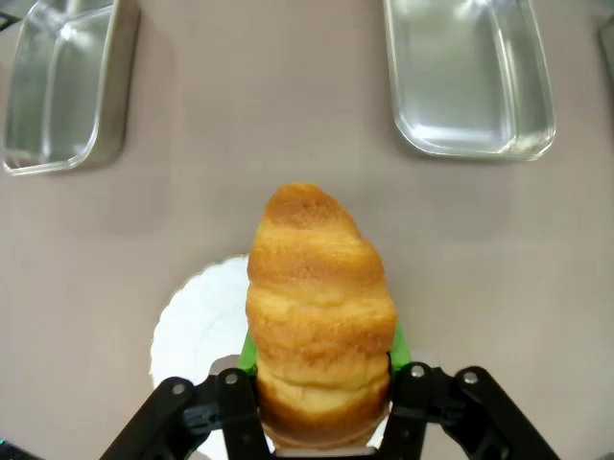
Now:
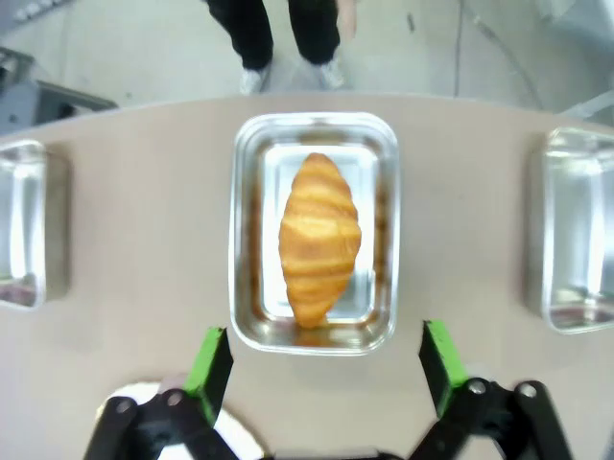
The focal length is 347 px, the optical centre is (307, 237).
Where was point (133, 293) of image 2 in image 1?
[224, 136]
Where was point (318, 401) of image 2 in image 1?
[461, 254]
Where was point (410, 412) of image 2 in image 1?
[547, 267]
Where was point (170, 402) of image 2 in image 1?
on the gripper
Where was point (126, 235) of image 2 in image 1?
[217, 69]
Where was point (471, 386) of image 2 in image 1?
on the gripper
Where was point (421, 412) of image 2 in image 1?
[557, 267]
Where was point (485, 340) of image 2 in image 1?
[599, 188]
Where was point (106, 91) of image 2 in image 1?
hidden
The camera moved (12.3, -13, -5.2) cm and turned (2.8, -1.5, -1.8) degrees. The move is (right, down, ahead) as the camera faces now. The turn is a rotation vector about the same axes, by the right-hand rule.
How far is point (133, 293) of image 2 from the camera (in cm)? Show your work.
In image 1: (224, 136)
Lens distortion: too large to triangulate
Depth by eye ≈ 32.7 cm
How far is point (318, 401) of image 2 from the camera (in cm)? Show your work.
In image 1: (461, 254)
Lens distortion: too large to triangulate
Depth by eye ≈ 31.6 cm
